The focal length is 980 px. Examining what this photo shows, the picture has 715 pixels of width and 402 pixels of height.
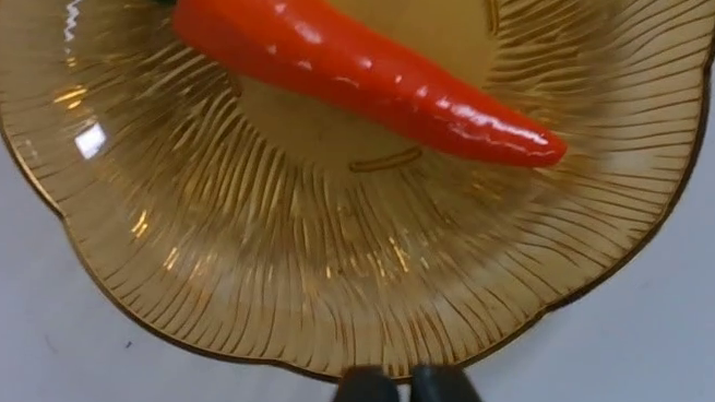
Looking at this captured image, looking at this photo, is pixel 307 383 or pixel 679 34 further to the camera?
pixel 307 383

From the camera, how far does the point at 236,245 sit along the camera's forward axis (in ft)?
1.171

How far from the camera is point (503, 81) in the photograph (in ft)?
1.150

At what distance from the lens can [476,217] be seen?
346 millimetres

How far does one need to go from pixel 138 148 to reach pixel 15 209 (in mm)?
62

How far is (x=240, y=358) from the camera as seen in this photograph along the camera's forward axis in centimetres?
33.4

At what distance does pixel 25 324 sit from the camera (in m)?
0.385

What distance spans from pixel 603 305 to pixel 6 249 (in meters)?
0.227

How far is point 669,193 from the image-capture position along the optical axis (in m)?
0.307

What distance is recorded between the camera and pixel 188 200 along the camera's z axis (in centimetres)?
36.0

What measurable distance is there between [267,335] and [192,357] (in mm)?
47

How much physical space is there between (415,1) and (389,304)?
110 mm

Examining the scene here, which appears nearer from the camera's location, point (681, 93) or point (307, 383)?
point (681, 93)

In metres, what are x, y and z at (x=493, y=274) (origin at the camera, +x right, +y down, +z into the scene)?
(0.047, 0.025, 0.335)

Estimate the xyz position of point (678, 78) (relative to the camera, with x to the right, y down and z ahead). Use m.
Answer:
(0.104, -0.040, 0.316)

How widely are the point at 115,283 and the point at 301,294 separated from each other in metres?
0.064

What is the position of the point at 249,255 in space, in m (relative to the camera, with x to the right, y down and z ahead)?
(-0.039, 0.020, 0.356)

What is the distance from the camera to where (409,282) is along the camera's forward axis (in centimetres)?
34.6

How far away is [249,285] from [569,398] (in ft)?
0.394

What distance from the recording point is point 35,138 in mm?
347
